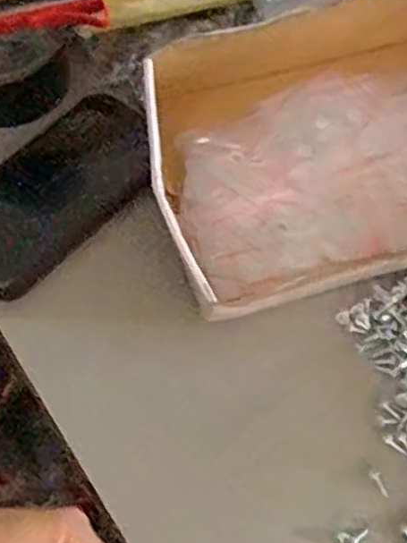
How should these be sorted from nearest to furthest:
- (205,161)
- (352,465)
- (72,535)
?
1. (72,535)
2. (352,465)
3. (205,161)

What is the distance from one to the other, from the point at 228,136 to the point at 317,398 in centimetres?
17.6

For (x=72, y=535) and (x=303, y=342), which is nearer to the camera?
(x=72, y=535)

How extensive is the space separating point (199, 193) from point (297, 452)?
16.7 cm

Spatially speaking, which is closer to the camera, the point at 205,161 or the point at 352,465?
the point at 352,465

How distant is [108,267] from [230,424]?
0.125 meters

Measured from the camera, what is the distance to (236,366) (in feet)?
1.448

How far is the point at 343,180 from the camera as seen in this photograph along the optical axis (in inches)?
18.13

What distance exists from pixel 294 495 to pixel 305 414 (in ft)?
0.151

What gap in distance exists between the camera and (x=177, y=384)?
17.08 inches

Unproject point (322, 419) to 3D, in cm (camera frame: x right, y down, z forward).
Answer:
(6.9, 8.6, 42.1)

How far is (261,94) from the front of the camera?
0.469 metres

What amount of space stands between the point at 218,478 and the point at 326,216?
0.568 ft

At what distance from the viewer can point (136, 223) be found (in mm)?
469

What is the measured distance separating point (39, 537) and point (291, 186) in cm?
25.3

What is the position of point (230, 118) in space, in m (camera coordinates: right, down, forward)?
(0.018, -0.102, 0.469)

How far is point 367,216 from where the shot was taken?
45.8 centimetres

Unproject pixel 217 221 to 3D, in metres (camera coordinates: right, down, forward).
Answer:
(0.009, -0.032, 0.445)

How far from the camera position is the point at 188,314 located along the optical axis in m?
0.454

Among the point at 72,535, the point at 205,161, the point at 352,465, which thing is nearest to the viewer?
the point at 72,535

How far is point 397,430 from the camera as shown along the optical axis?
16.33 inches

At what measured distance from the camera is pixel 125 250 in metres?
0.463
